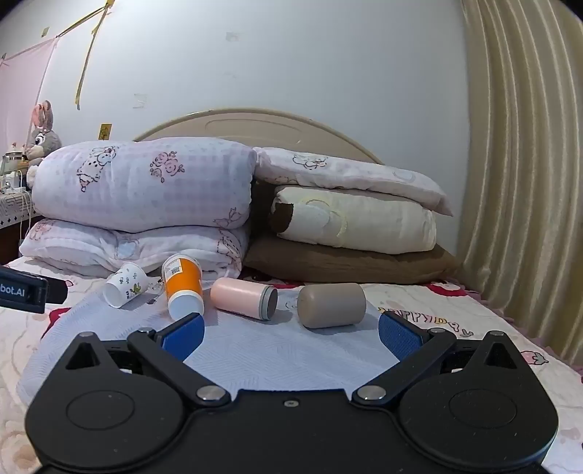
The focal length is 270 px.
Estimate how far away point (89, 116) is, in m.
0.988
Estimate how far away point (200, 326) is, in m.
0.123
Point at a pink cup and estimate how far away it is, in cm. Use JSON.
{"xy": [244, 297], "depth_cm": 45.0}
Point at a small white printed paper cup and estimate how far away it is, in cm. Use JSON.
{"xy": [126, 284], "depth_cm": 42.7}
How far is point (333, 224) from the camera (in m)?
0.680
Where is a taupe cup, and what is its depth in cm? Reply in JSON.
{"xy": [332, 304], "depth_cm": 43.3}
